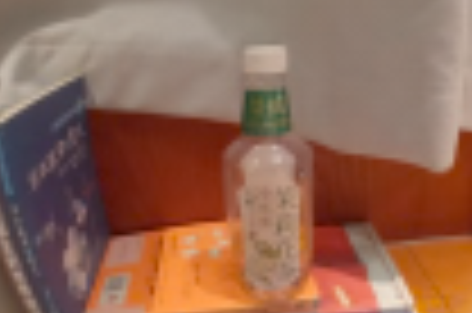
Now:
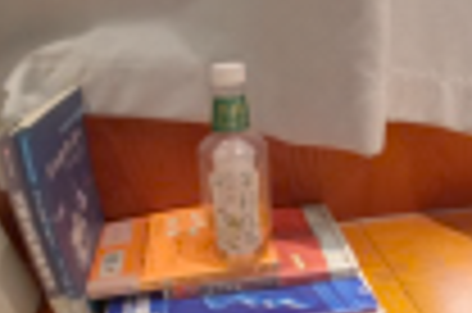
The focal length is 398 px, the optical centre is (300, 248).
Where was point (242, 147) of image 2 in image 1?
[281, 156]
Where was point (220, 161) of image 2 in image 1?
[251, 172]
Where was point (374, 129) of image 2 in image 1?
[446, 138]
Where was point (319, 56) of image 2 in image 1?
[381, 44]
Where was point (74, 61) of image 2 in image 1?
[77, 44]
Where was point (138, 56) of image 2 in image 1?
[153, 40]
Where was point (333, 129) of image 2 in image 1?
[395, 136]
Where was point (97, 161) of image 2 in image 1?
[103, 163]
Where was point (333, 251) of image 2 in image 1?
[383, 283]
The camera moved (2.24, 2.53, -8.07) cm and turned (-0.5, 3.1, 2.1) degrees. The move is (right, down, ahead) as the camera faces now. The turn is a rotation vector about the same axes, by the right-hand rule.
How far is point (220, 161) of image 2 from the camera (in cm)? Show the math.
In image 1: (251, 172)
Lens distortion: small
With the camera's turn undone = (251, 172) rotated by (0.5, -3.1, -2.1) degrees = (226, 170)
Shift in y = 170 - 161 = 9 px, too small to triangulate
Depth ≈ 35.2 cm
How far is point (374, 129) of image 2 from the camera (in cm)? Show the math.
In image 1: (446, 138)
Lens distortion: too large to triangulate
Depth ≈ 36.9 cm
